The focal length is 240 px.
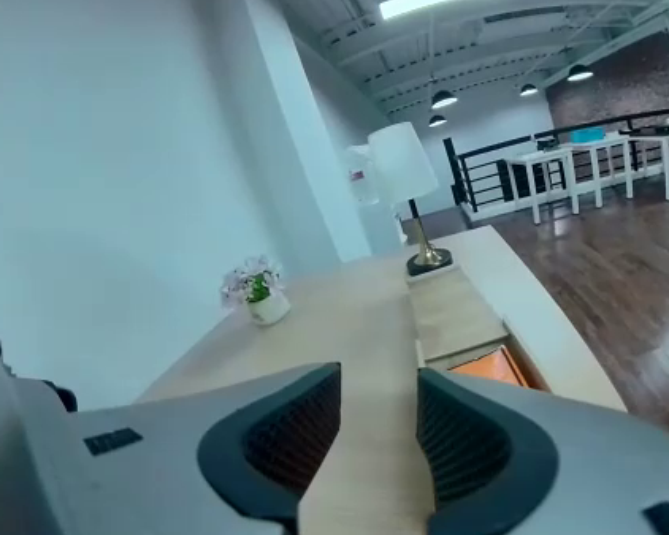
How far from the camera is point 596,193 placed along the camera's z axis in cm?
163.9

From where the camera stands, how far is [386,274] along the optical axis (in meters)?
0.710

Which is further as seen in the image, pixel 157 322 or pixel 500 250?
pixel 157 322

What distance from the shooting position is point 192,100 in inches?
35.53

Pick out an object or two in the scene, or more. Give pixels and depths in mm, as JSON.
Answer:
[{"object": "pack", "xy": [489, 364], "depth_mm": 204}]

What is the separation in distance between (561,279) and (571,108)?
15.313 feet

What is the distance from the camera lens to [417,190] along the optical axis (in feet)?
1.647

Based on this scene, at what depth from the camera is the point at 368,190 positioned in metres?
1.836

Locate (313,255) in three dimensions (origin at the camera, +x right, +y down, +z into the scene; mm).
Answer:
(-124, -68, 1385)

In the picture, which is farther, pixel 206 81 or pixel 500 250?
pixel 206 81

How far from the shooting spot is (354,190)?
1.860 metres

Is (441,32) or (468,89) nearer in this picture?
(441,32)

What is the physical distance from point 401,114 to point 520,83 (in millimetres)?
2880

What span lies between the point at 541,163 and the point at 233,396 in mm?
3903

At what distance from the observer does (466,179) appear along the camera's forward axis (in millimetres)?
2864

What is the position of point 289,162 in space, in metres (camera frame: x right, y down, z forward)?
(-0.252, -0.554, 1.211)

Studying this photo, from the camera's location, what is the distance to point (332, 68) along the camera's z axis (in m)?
2.636

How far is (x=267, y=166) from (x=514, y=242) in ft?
7.439
